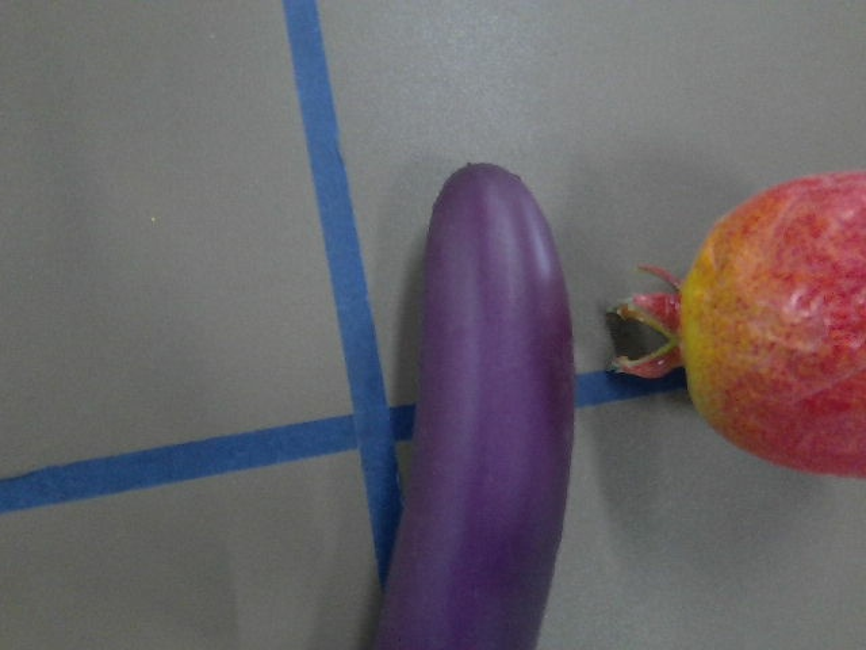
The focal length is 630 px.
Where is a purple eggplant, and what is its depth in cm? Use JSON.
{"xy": [479, 534], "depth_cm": 14.6}
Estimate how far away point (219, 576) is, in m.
0.169
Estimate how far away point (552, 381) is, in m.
0.157
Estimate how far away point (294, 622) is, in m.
0.170
